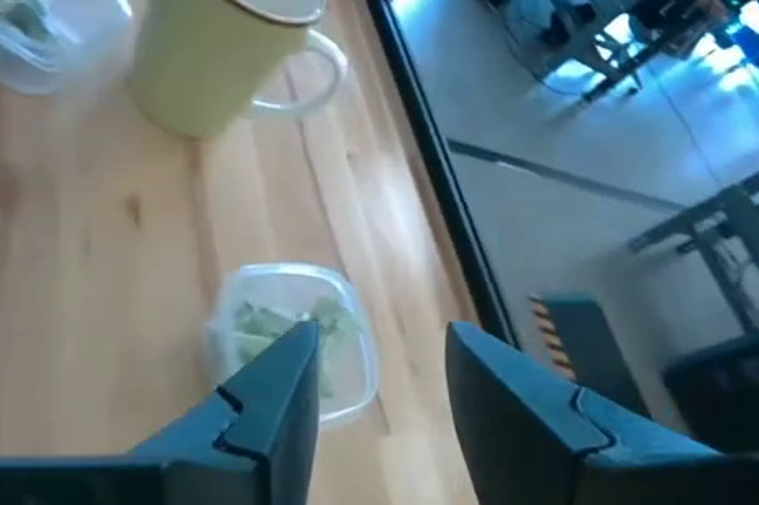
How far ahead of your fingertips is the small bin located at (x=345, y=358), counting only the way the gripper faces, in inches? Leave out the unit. 5.9
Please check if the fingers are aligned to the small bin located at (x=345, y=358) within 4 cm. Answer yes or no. no
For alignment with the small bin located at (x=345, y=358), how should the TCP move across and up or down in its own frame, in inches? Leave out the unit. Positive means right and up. (-0.4, -3.6)
